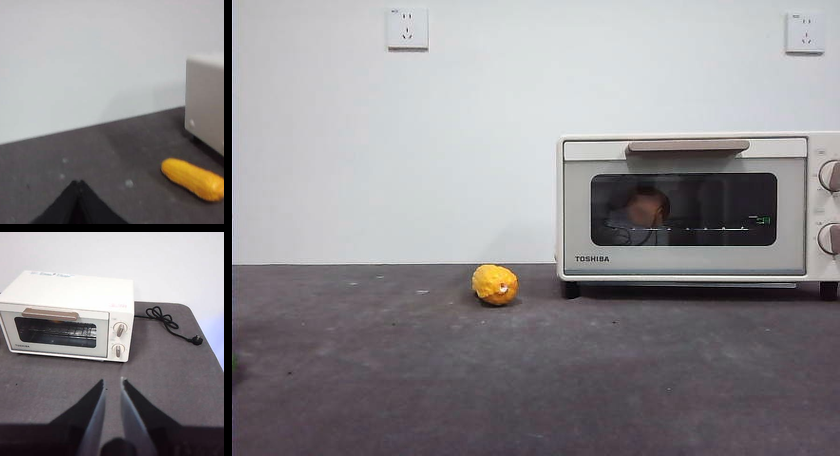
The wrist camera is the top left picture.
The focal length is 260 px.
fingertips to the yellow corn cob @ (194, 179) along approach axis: 28.1cm.
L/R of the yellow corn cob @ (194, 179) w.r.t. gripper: Right.
